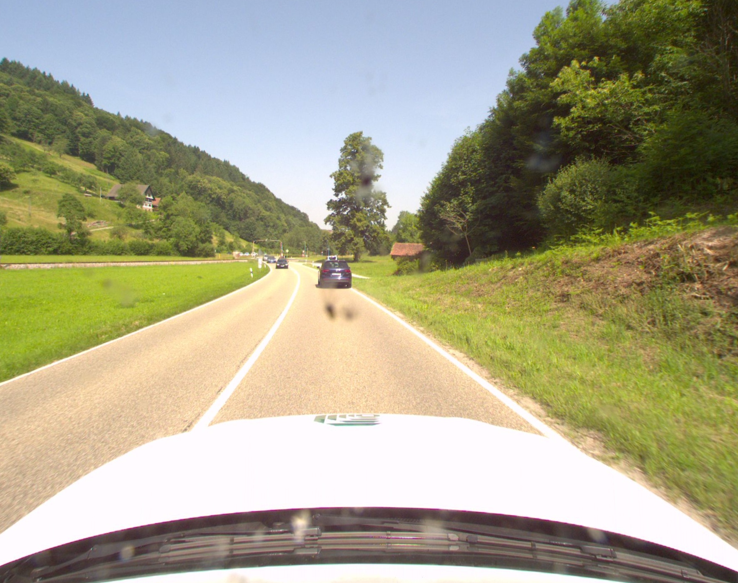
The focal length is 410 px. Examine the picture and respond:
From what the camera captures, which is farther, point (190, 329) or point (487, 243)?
point (487, 243)

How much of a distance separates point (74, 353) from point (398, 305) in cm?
891

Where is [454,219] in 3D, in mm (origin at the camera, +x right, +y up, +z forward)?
(5434, 4598, 26376)

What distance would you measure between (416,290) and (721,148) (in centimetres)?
1038

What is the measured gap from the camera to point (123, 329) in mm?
9017

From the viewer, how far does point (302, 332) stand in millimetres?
8706

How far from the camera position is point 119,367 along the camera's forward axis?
19.2 ft

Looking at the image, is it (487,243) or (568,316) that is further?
(487,243)

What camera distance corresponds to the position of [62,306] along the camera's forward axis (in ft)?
59.3

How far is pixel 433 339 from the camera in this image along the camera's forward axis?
8.20 m

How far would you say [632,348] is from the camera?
6299mm

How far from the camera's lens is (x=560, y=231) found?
1755cm

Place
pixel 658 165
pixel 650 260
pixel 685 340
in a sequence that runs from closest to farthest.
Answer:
1. pixel 685 340
2. pixel 650 260
3. pixel 658 165

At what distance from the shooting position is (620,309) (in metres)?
7.67

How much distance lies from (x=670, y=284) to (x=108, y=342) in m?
10.4

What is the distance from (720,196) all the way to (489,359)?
438 inches

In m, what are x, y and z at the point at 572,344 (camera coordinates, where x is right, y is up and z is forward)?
(3.09, -0.78, 6.54)

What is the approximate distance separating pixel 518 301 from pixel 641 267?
2586 millimetres

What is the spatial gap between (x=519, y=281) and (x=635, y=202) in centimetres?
603

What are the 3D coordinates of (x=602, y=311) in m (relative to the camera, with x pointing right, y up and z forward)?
(4.37, -0.34, 8.05)

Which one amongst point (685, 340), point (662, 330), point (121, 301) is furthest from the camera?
point (121, 301)

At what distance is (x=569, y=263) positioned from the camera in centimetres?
1049

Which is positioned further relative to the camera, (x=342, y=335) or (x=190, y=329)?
(x=190, y=329)
